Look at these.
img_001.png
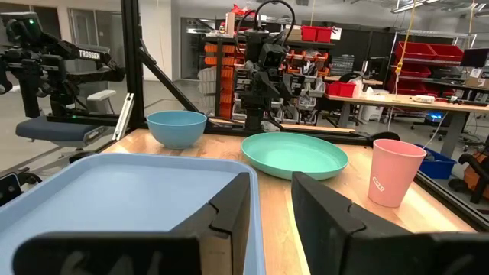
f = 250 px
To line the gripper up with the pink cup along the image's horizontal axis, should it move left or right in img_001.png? right
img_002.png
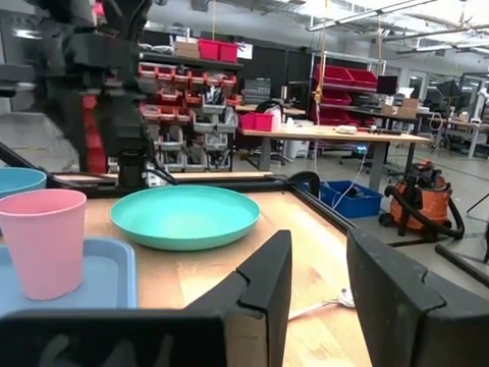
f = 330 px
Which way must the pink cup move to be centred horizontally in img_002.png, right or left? right
